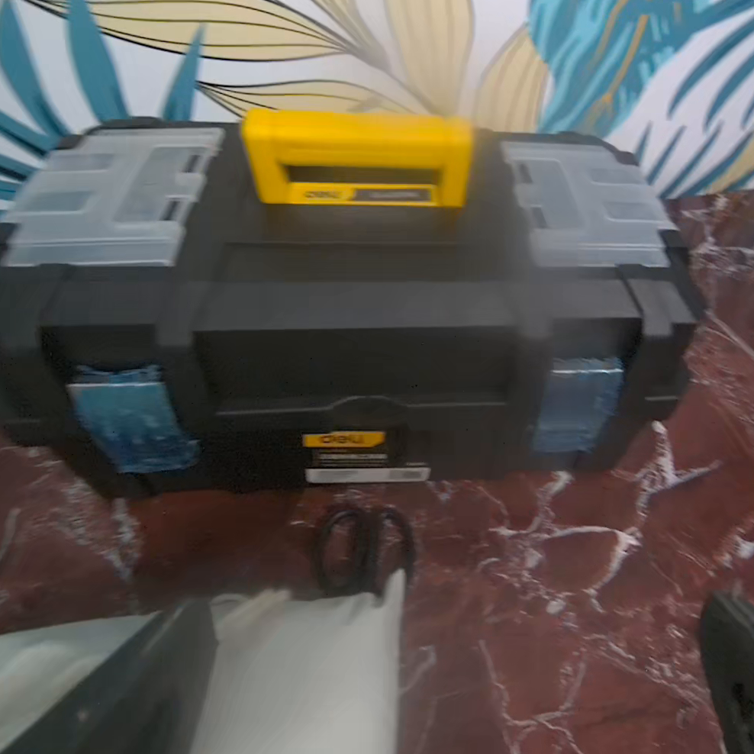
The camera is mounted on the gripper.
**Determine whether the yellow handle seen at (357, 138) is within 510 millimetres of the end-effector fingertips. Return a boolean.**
True

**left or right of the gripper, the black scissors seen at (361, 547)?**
Left

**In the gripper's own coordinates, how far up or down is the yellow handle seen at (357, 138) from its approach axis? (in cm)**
5 centimetres up

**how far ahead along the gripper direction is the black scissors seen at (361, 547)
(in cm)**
Approx. 19 centimetres

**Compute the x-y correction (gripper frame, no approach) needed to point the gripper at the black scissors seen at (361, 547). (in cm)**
6 centimetres left and 20 centimetres down

